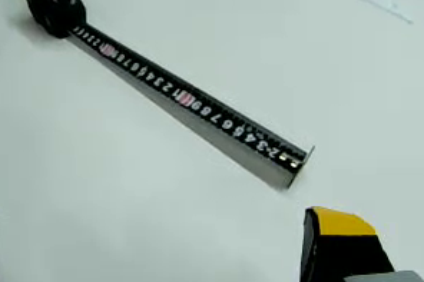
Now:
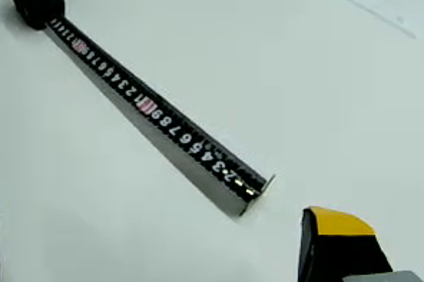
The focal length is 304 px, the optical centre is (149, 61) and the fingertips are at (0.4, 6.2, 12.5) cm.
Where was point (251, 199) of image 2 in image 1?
[296, 170]
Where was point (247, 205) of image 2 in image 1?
[293, 176]
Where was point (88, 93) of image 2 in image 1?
[122, 93]
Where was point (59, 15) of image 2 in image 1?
[81, 22]
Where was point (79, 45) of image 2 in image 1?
[107, 49]
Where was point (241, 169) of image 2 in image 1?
[282, 146]
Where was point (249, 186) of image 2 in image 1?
[293, 159]
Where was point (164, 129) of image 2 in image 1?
[205, 118]
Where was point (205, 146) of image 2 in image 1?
[247, 129]
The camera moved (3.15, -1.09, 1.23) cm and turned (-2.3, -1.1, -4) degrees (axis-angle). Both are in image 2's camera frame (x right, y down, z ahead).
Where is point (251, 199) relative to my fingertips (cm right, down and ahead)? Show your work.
Same point in image 1: (296, 170)
Lens distortion: too large to triangulate
Depth ≈ 15.6 cm
Right of the camera ≈ 5.9 cm
Down from the camera ≈ 8.0 cm
From the fingertips = (right, down, depth) - fingertips = (5.9, 8.0, 15.6) - (0.4, 6.2, 12.5) = (5.5, 1.8, 3.1) cm
Would the fingertips close on that exact spot? no
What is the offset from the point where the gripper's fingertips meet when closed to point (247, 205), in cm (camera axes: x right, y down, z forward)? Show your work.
Same point in image 1: (293, 176)
Lens distortion: too large to triangulate
Depth ≈ 15.6 cm
Right of the camera ≈ 5.6 cm
Down from the camera ≈ 8.4 cm
From the fingertips = (right, down, depth) - fingertips = (5.6, 8.4, 15.6) - (0.4, 6.2, 12.5) = (5.2, 2.2, 3.1) cm
Would the fingertips close on that exact spot? no
